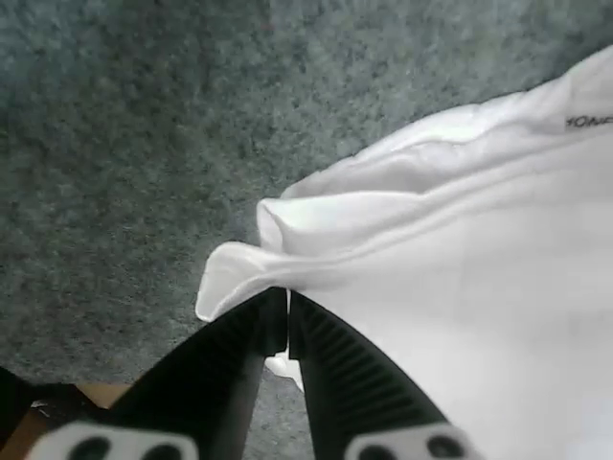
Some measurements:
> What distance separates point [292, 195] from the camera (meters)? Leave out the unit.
0.139
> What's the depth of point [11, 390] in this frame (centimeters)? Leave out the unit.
20.7
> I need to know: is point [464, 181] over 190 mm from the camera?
No
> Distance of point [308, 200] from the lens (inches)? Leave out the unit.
5.4
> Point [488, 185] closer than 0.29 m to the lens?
Yes
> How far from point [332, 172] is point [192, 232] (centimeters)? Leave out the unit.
5.7
